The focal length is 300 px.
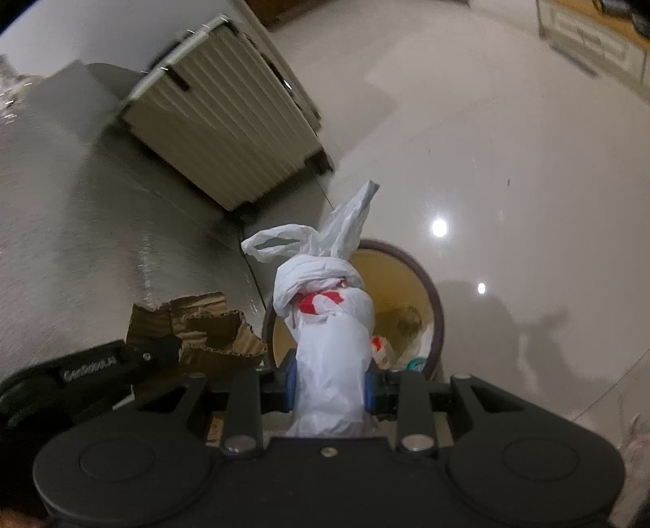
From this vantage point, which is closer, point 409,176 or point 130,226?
point 130,226

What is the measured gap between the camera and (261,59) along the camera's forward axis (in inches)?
20.52

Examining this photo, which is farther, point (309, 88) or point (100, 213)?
point (309, 88)

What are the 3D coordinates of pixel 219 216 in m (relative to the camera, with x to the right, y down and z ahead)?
(-0.322, -0.189, 0.817)

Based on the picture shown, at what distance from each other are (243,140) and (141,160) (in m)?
0.258

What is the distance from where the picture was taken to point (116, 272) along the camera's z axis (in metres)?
0.359

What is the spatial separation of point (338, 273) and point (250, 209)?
0.796 meters

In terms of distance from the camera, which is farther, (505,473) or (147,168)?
(147,168)

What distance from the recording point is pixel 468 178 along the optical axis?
655 millimetres

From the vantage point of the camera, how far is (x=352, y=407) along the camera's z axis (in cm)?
9.9

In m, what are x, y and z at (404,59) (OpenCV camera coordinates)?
(0.292, -0.895, 0.946)

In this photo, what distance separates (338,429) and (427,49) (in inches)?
53.45

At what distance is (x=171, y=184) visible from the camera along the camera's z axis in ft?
2.130

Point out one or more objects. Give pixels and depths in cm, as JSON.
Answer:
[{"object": "ribbed beige suitcase", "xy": [219, 130], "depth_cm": 62.8}]

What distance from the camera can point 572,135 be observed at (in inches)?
21.84

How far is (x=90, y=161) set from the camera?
387 mm

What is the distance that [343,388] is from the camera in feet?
0.339

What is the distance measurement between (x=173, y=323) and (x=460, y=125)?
0.851 meters
